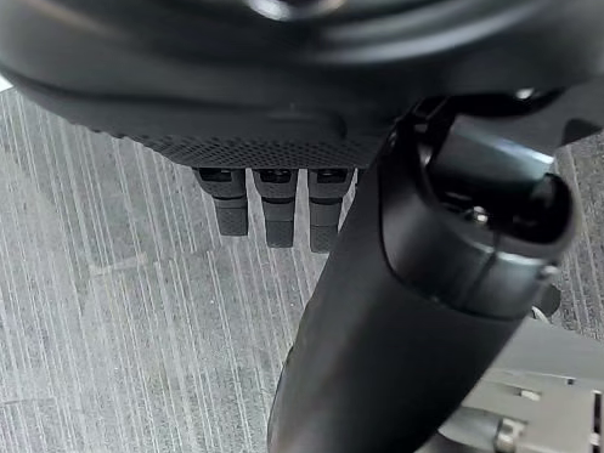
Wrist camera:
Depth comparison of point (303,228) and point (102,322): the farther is point (102,322).
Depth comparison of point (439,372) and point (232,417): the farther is point (232,417).
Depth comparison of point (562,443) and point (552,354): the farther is point (552,354).
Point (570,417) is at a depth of three inches.
